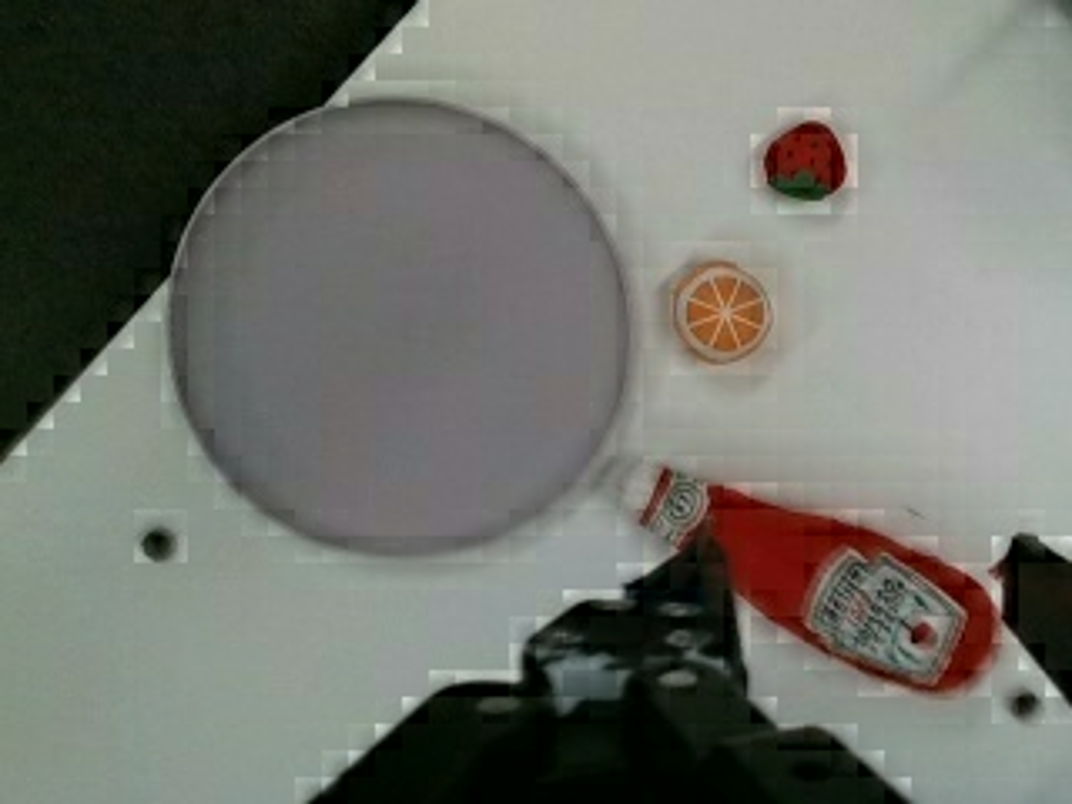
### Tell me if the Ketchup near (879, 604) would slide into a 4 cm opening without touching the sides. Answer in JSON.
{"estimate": false}

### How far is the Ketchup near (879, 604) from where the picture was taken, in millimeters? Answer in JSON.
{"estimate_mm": 530}

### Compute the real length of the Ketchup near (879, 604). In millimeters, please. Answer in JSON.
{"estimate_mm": 208}

